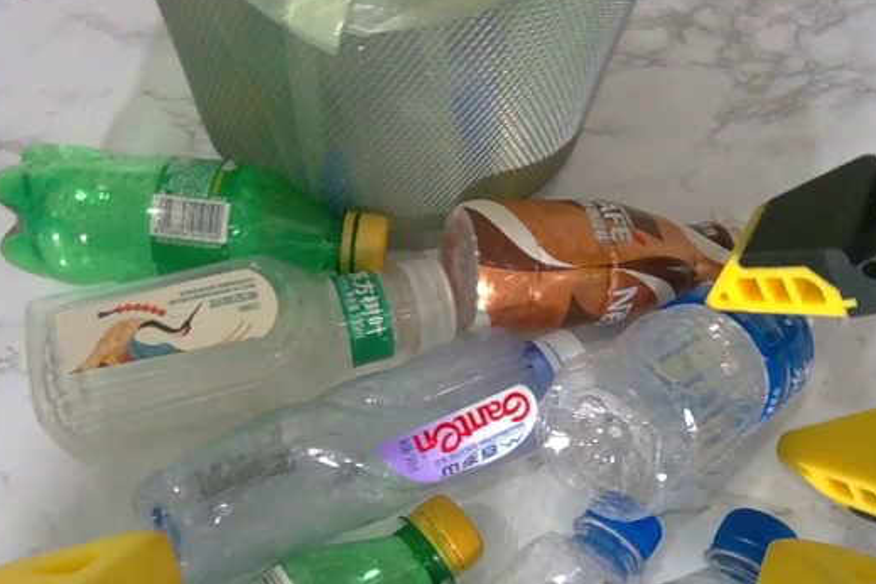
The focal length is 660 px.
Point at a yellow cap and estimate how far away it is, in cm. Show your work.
Position in the image: (439, 519)
Edges: (424, 501), (474, 562)
Size in the image = √((474 - 424)² + (562 - 501)²) = 79 px
True size ≈ 2.9 cm
Distance = focal length × true size / size in the image = 660 × 2.9 / 79 = 24.2 cm
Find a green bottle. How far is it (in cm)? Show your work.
Position in the image: (102, 216)
Edges: (10, 207), (386, 246)
Size in the image = √((386 - 10)² + (246 - 207)²) = 378 px
True size ≈ 15.5 cm
Distance = focal length × true size / size in the image = 660 × 15.5 / 378 = 27.1 cm
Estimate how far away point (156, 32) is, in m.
0.391
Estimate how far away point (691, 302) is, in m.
0.277
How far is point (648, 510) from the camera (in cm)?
22.7
